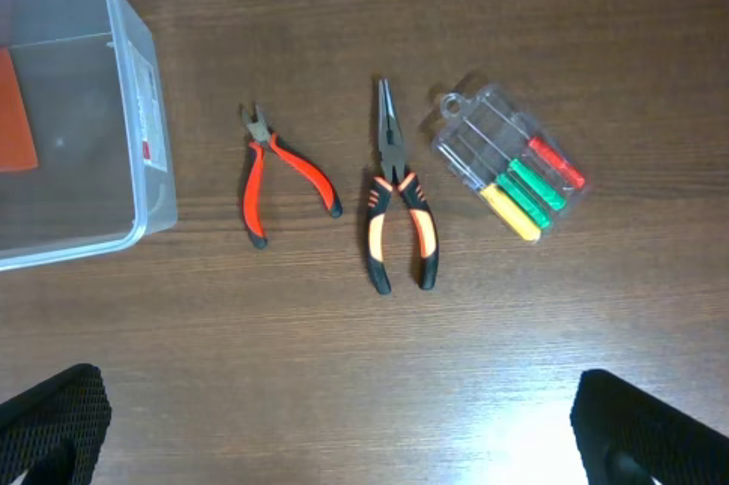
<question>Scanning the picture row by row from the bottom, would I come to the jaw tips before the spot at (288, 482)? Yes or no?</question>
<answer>No.</answer>
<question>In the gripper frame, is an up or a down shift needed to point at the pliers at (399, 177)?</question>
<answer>Down.</answer>
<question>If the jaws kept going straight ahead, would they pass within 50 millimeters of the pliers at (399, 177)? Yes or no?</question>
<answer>No.</answer>
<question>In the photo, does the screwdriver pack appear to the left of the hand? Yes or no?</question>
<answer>No.</answer>
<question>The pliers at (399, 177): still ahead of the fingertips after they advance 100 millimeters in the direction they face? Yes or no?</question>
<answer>Yes.</answer>
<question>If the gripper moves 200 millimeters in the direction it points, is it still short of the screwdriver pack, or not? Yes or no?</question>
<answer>Yes.</answer>
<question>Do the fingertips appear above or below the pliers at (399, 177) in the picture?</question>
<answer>Below.</answer>
